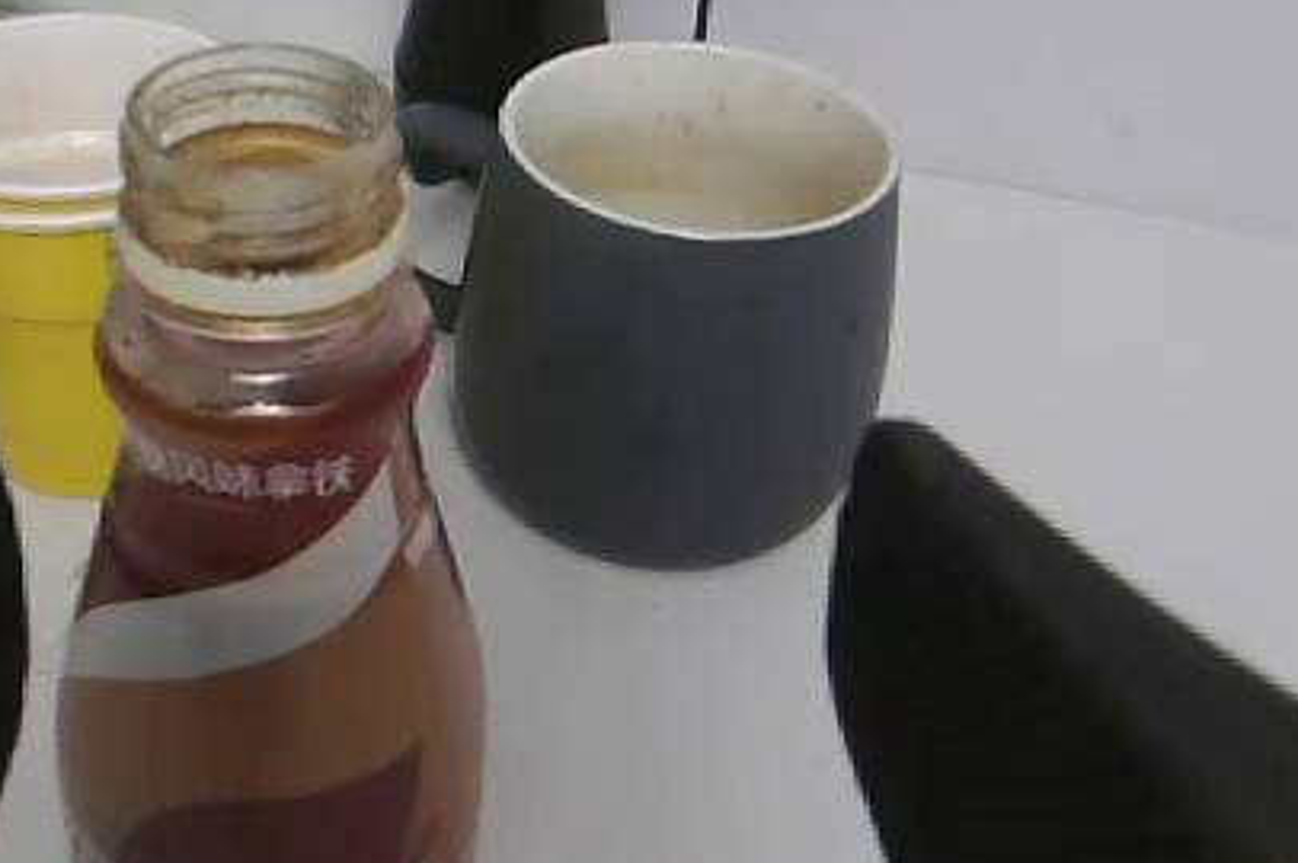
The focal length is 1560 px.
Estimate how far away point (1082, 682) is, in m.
0.085
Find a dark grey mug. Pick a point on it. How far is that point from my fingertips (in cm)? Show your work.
Where the fingertips would meet: at (439, 562), depth ≈ 12.1 cm
Dark grey mug: at (679, 282), depth ≈ 27.6 cm
Ahead = object depth - fingertip depth = 27.6 - 12.1 = 15.5 cm
Right of the fingertips ≈ 4.1 cm
Down from the fingertips ≈ -1.7 cm
Total distance = √(ahead² + right² + down²) = √(15.5² + 4.1² + (-1.7)²) = 16.1 cm
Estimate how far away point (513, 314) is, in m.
0.302
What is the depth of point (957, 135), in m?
0.444
